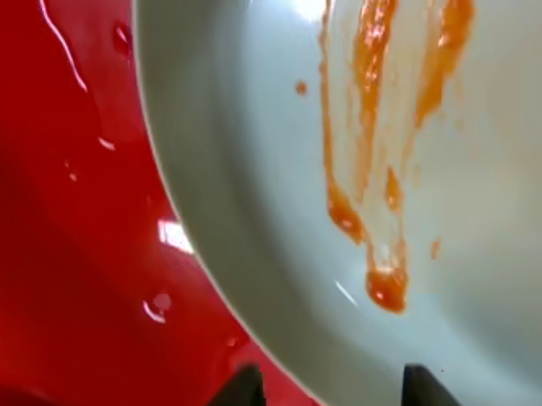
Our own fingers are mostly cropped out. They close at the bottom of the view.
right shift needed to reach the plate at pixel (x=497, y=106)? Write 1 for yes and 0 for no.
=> 1
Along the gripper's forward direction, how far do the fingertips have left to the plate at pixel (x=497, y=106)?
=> 3.3 cm
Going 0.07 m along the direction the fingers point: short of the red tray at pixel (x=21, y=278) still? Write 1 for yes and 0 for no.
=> 1
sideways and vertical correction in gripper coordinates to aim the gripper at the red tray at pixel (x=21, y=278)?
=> 11.7 cm to the left, then 3.9 cm down
